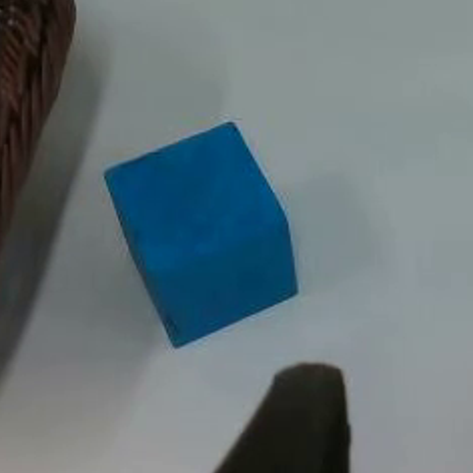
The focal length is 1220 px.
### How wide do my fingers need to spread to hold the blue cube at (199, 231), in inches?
About 2.0 in across.

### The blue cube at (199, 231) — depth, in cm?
Roughly 40.7 cm from the viewpoint.

